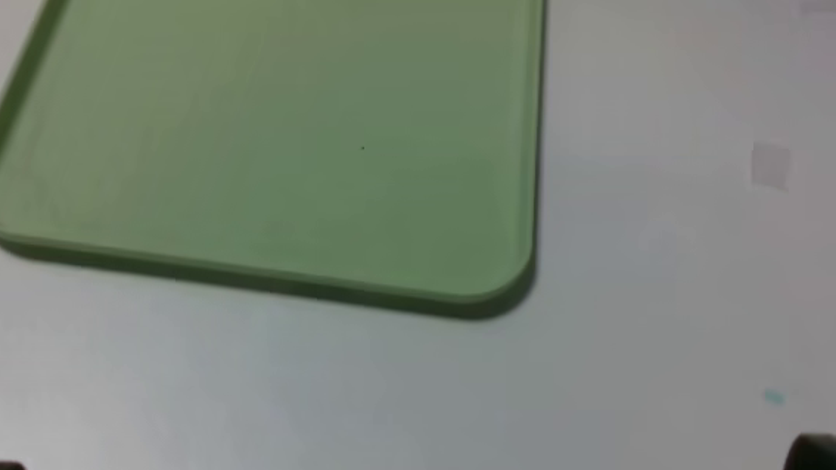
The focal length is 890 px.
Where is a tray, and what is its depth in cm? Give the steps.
Position in the image: (276, 102)
Edge pixels: (0, 103), (539, 129)
Size in the image = √((539 − 0)² + (129 − 103)²) = 540 px
Physical size ≈ 27.0 cm
Depth = focal length × physical size / size in the image = 890 × 27.0 / 540 = 44.5 cm
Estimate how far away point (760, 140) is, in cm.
47.2
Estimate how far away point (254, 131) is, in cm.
45.2
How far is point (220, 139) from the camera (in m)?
0.45
